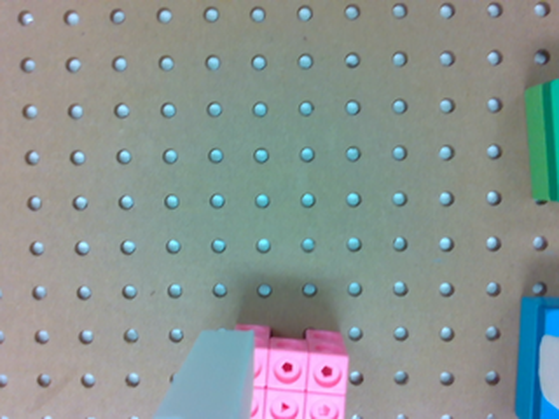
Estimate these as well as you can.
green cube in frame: yep
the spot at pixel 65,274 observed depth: 29 cm
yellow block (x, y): no yellow block in this image
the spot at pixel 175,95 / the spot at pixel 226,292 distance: 11 cm
